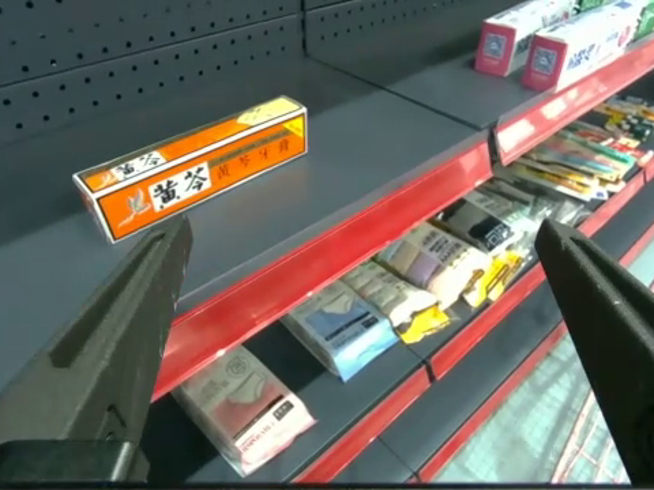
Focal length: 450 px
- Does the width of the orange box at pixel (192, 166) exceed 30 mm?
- yep
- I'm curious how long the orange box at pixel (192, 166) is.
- 188 mm
